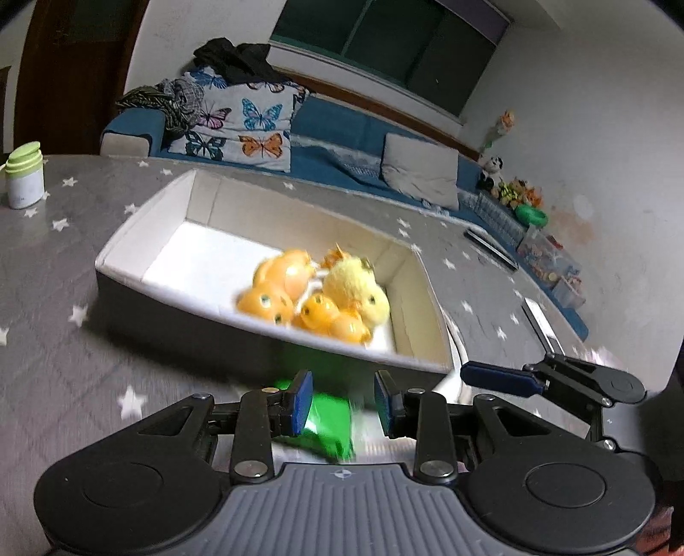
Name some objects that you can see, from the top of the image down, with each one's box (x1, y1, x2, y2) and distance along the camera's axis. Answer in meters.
black cloth: [194, 38, 290, 85]; 1.172 m
blue sofa: [103, 96, 589, 340]; 1.782 m
beige pillow: [382, 133, 459, 210]; 1.939 m
panda plush toy: [477, 157, 503, 191]; 2.285 m
white box: [96, 170, 460, 402]; 0.273 m
clear plastic container: [517, 226, 581, 288]; 1.748 m
yellow chick toy: [253, 250, 315, 302]; 0.275 m
clear plastic container: [552, 278, 586, 310]; 1.635 m
yellow chick toy: [236, 282, 295, 325]; 0.241 m
yellow chick toy: [299, 293, 339, 334]; 0.277 m
yellow chick toy: [328, 310, 372, 343]; 0.271 m
green block: [275, 381, 354, 461]; 0.205 m

